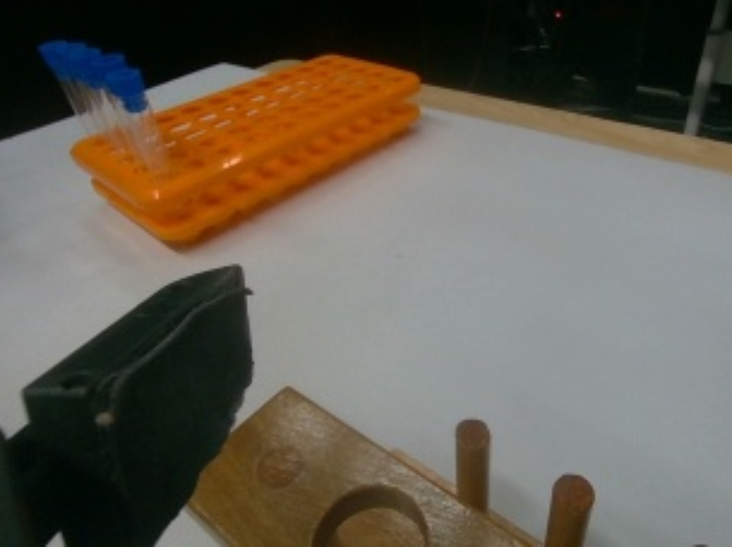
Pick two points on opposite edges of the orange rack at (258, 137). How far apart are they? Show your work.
Actual span ≈ 23.9 cm
Edges: (109, 201), (414, 92)
Span in the image = √((414 - 109)² + (201 - 92)²) = 324 px
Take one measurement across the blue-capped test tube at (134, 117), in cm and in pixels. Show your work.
Actual span ≈ 6.2 cm
Edges: (119, 71), (154, 176)
Span in the image = √((154 - 119)² + (176 - 71)²) = 111 px
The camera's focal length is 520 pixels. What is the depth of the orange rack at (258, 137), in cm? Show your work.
Distance = focal length × actual span / span in the image = 520 × 23.9 / 324 = 38.4 cm
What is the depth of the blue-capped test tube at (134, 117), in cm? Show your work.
Distance = focal length × actual span / span in the image = 520 × 6.2 / 111 = 29.0 cm
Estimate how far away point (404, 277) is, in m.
0.305
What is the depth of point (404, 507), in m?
0.111
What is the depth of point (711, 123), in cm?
179.7
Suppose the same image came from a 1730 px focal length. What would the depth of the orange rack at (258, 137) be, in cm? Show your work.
Distance = focal length × actual span / span in the image = 1730 × 23.9 / 324 = 127.6 cm
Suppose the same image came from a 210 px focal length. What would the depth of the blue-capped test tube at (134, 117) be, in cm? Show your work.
Distance = focal length × actual span / span in the image = 210 × 6.2 / 111 = 11.7 cm
